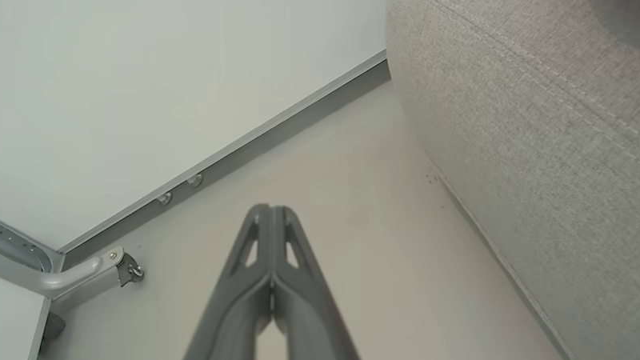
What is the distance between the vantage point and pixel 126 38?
65.6 centimetres

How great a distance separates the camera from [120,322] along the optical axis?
79.4 centimetres

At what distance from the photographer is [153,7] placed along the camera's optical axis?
0.636 meters

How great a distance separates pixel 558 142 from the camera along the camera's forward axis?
236mm

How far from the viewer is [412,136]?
744mm

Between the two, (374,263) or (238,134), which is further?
(238,134)

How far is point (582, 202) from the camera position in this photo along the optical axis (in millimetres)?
225

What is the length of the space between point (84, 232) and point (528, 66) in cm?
99.0

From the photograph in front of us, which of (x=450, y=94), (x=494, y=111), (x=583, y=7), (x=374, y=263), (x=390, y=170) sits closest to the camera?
(x=583, y=7)

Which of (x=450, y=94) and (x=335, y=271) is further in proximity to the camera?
(x=335, y=271)

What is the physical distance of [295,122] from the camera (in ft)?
3.072

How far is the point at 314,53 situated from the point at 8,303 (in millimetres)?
816

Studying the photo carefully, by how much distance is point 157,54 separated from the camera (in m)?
0.686

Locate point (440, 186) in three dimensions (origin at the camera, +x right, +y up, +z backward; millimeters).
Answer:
(184, -11, -650)

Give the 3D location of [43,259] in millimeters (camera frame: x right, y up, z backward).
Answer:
(-708, -200, -910)

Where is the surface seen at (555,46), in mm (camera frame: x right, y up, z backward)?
(130, 74, -245)

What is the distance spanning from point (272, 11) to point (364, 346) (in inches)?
21.94

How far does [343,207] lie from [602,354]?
48.7 cm

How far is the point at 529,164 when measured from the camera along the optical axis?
0.258 metres

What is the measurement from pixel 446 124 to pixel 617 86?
5.88 inches

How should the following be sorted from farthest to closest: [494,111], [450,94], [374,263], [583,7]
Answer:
1. [374,263]
2. [450,94]
3. [494,111]
4. [583,7]

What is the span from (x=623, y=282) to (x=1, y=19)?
81.0cm
